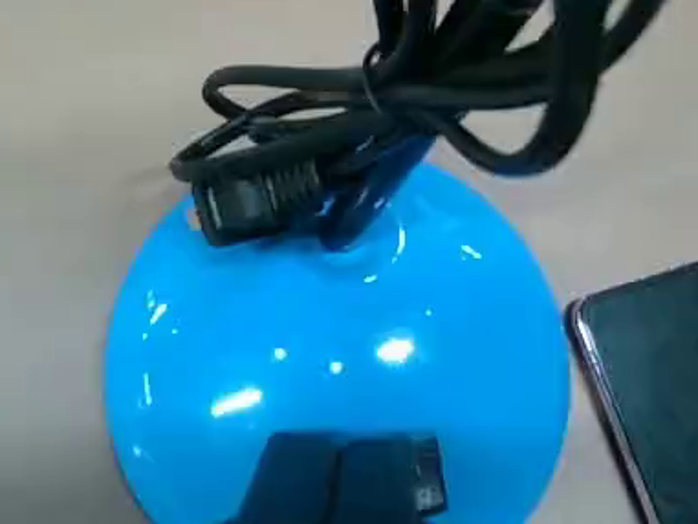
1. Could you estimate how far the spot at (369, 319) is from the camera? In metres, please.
Looks like 0.218 m.
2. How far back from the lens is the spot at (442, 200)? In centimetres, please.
22.8 cm from the camera.
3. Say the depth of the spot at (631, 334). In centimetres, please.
23.5 cm, roughly.
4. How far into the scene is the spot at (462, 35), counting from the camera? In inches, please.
Somewhere near 4.3 in.
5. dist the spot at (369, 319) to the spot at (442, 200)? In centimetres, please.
Somewhere around 4.6 cm.
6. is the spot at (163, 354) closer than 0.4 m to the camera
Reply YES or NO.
YES.
